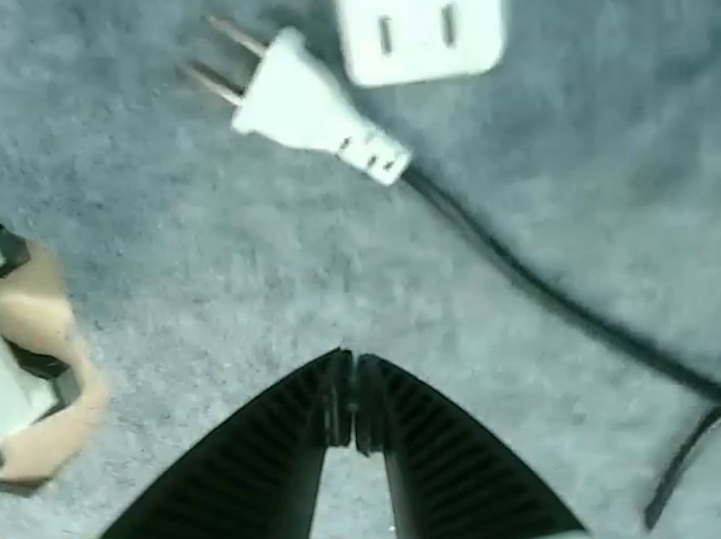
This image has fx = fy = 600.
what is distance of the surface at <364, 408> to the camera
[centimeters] ~11.9 cm
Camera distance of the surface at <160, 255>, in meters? ~0.174 m
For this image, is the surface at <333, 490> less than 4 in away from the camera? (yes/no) no
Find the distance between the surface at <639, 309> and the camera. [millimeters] ~142 mm
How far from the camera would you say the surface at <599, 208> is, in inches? ~5.3 in
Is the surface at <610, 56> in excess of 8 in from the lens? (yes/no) no
